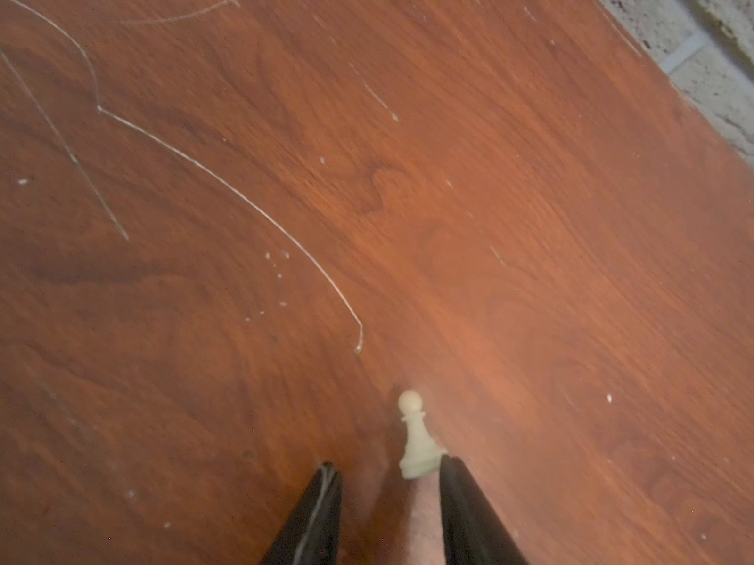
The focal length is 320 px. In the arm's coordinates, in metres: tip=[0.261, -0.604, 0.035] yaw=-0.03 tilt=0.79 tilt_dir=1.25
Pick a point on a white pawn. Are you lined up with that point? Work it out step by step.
White pawn: pixel (415, 436)
Spot straight below the gripper: (386, 459)
Gap right in the picture ≈ 0.009 m
Gap up in the picture ≈ 0.007 m
Picture right, in the arm's axes = (cos(yaw), sin(yaw)) = (cos(-0.03), sin(-0.03)) = (1.000, -0.030)
Picture up, in the arm's axes = (-sin(yaw), cos(yaw)) = (0.030, 1.000)
Move = gap right × picture right + gap up × picture up = 0.009 × (1.000, -0.030) + 0.007 × (0.030, 1.000) = (0.009, 0.007) m
New position = tip + move = (0.261, -0.604) + (0.009, 0.007) = (0.270, -0.597) m
Length of the move = √(0.009² + 0.007²) = 0.011 m
Lined up (within 0.02 m)? 0.011 < 0.02, so yes
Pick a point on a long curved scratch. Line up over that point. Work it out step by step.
Long curved scratch: pixel (241, 196)
Spot straight below the gripper: (386, 459)
Gap right in the picture ≈ -0.052 m
Gap up in the picture ≈ 0.081 m
Picture right, in the arm's axes = (cos(yaw), sin(yaw)) = (cos(-0.03), sin(-0.03)) = (1.000, -0.030)
Picture up, in the arm's axes = (-sin(yaw), cos(yaw)) = (0.030, 1.000)
Move = gap right × picture right + gap up × picture up = -0.052 × (1.000, -0.030) + 0.081 × (0.030, 1.000) = (-0.050, 0.083) m
New position = tip + move = (0.261, -0.604) + (-0.050, 0.083) = (0.211, -0.521) m
Length of the move = √((-0.050)² + 0.083²) = 0.097 m
Lined up before moving (within 0.02 m)? 0.097 ≥ 0.02, so no
